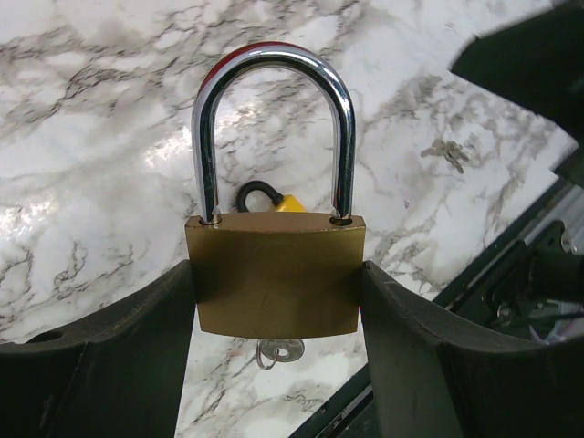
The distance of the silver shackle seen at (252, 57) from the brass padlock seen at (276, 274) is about 7.5 centimetres.
